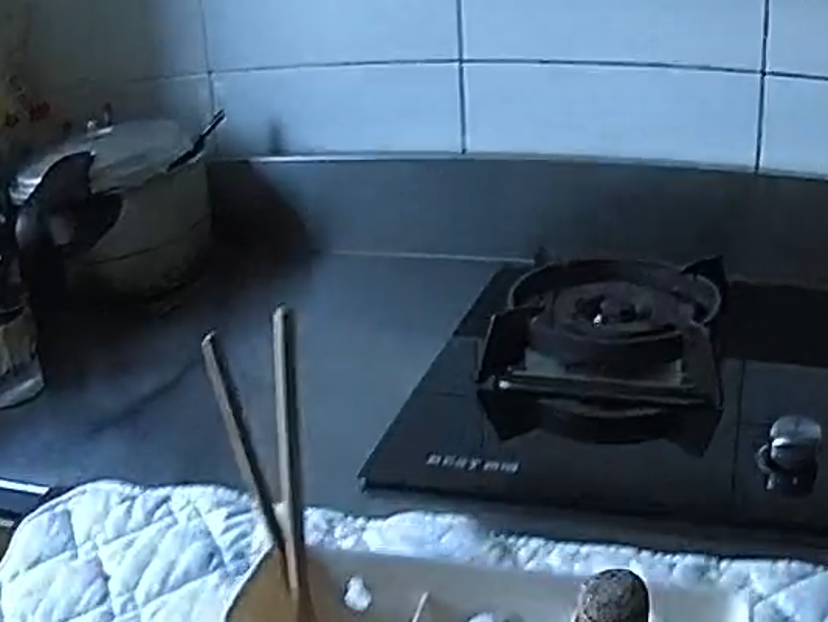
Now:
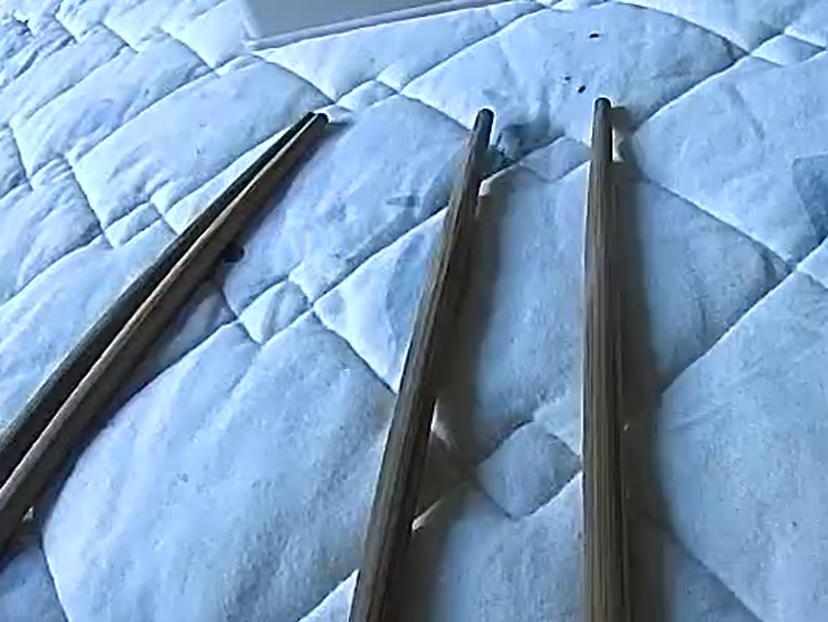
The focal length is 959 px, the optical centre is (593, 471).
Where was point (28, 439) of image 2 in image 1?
out of view
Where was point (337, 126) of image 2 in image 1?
out of view
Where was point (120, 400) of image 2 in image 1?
out of view
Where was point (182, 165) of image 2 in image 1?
out of view
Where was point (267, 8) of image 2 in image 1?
out of view
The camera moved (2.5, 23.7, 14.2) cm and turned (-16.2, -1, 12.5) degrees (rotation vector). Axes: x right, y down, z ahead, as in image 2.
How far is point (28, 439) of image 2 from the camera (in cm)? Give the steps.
Same point in image 1: out of view, so can't triangulate
Estimated depth ≈ 18.5 cm
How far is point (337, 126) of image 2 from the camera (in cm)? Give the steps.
Same point in image 1: out of view, so can't triangulate
Estimated depth ≈ 25.3 cm
